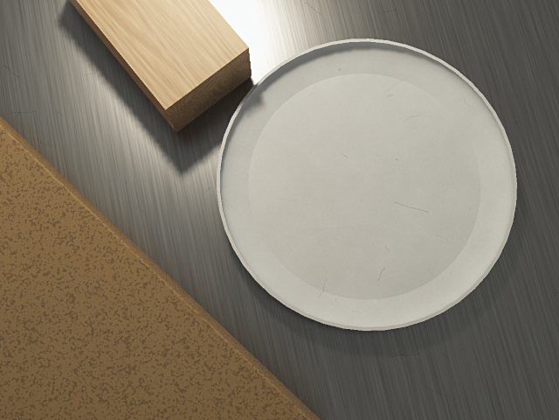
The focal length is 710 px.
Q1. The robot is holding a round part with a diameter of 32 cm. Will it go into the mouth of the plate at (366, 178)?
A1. No.

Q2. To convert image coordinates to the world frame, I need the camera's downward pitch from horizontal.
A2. 78 deg.

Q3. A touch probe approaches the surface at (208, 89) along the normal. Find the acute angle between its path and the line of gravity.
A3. 90 deg.

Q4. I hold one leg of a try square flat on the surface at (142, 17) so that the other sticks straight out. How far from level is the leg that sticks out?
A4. 90 deg.

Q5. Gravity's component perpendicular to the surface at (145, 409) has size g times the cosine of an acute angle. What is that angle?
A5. 0 deg.

